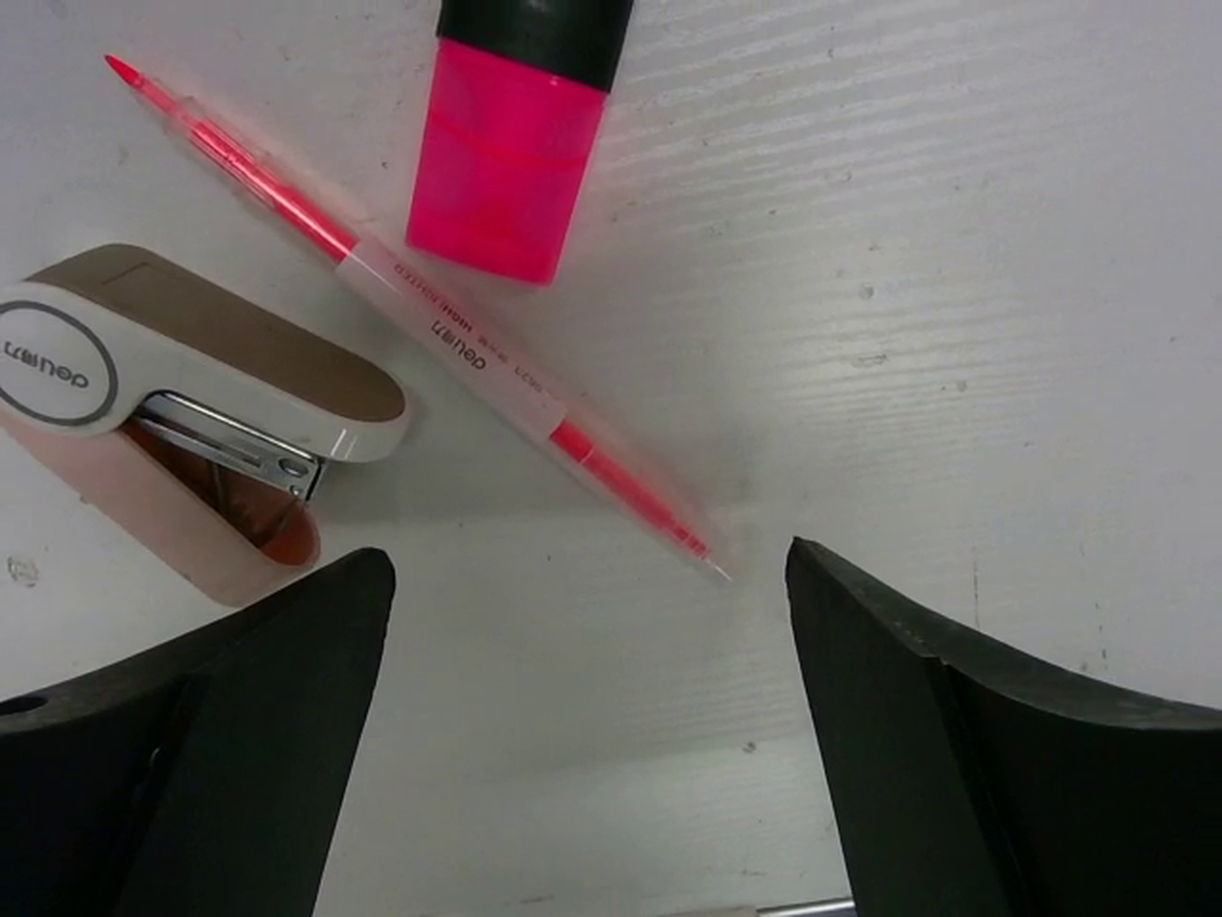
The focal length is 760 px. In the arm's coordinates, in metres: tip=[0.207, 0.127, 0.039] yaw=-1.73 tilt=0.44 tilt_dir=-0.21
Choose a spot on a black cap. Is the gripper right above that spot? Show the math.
Black cap: pixel (569, 39)
Going straight down, the gripper lands at: (588, 517)
Offset right in the image ~ 0.001 m
Offset up in the image ~ 0.090 m
Image right, in the arm's axes = (cos(yaw), sin(yaw)) = (cos(-1.73), sin(-1.73)) = (-0.159, -0.987)
Image up, in the arm's axes = (-sin(yaw), cos(yaw)) = (0.987, -0.159)
Move = offset right * image right + offset up * image up = 0.001 * (-0.159, -0.987) + 0.090 * (0.987, -0.159) = (0.089, -0.015) m
New position = tip + move = (0.207, 0.127) + (0.089, -0.015) = (0.296, 0.112) m
Length of the move = sqrt(0.089**2 + (-0.015)**2) = 0.090 m
Lined up (within 0.02 m)? 0.090 >= 0.02, so no
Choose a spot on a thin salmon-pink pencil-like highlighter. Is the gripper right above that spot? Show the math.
Thin salmon-pink pencil-like highlighter: pixel (447, 325)
Going straight down, the gripper lands at: (588, 517)
Offset right in the image ~ -0.025 m
Offset up in the image ~ 0.046 m
Image right, in the arm's axes = (cos(yaw), sin(yaw)) = (cos(-1.73), sin(-1.73)) = (-0.159, -0.987)
Image up, in the arm's axes = (-sin(yaw), cos(yaw)) = (0.987, -0.159)
Move = offset right * image right + offset up * image up = -0.025 * (-0.159, -0.987) + 0.046 * (0.987, -0.159) = (0.049, 0.017) m
New position = tip + move = (0.207, 0.127) + (0.049, 0.017) = (0.256, 0.144) m
Length of the move = sqrt(0.049**2 + 0.017**2) = 0.052 m
Lined up (within 0.02 m)? 0.052 >= 0.02, so no
